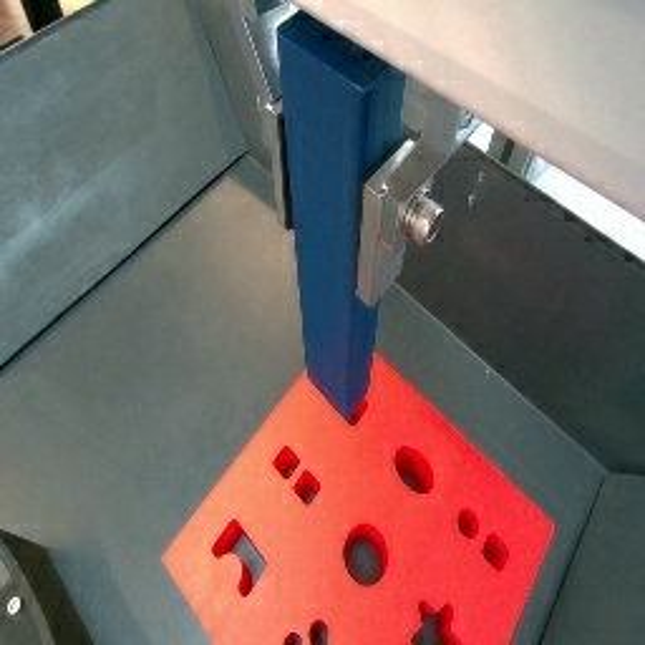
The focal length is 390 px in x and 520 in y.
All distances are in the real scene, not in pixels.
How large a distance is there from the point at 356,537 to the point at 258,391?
15.2cm

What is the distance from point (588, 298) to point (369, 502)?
0.713 feet

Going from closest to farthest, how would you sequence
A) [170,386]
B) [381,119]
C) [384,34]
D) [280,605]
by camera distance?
1. [384,34]
2. [381,119]
3. [280,605]
4. [170,386]

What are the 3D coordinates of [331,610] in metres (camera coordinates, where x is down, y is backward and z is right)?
(0.166, -0.298, 0.012)

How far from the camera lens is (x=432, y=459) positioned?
1.132 ft

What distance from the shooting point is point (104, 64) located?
48.3 cm

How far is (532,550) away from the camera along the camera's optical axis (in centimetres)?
31.3

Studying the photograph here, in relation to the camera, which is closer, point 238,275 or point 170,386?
point 170,386

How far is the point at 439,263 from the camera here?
418mm

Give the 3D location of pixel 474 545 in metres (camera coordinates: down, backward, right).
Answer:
(0.136, -0.316, 0.129)

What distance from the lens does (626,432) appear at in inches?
13.76

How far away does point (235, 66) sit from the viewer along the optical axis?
0.511 metres

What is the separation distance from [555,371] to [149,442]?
0.407 meters

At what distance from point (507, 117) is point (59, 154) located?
533 millimetres

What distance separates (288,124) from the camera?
0.407 ft

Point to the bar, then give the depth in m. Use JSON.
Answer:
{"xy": [336, 278], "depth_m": 0.149}

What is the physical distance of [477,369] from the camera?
43.6 centimetres

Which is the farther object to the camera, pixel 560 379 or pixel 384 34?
pixel 560 379
